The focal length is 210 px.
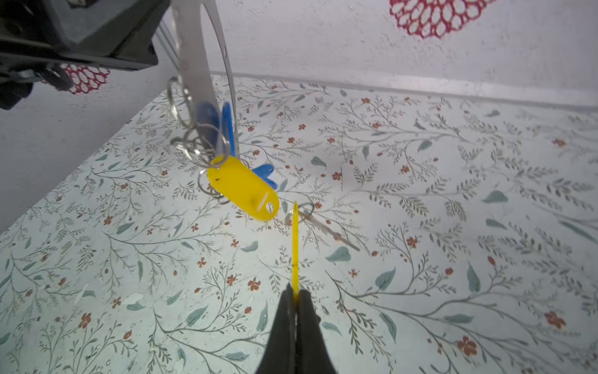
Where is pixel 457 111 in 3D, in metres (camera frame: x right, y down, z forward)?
(0.290, -0.129, 0.389)

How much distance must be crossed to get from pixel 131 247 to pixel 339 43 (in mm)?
559

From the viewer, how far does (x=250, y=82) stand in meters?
0.580

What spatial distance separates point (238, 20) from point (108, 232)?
53.1 cm

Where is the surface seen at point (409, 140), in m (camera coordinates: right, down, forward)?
(0.193, -0.077, 0.374)

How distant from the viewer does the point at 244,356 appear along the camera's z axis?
9.90 inches

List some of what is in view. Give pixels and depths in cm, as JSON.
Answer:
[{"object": "table", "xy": [438, 210], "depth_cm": 30.0}]

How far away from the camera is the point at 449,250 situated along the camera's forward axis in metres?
0.272

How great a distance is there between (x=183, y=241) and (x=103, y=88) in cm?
53.7

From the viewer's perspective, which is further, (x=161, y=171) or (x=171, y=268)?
(x=161, y=171)

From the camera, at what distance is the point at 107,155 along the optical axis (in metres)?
0.519

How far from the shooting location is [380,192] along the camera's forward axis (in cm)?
33.1

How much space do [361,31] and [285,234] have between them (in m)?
0.414

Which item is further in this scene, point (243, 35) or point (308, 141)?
point (243, 35)

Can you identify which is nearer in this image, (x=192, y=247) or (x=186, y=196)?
(x=192, y=247)

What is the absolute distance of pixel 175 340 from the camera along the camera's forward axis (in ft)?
0.896

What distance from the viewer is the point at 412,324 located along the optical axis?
0.783 feet

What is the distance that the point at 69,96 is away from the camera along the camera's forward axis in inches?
20.46
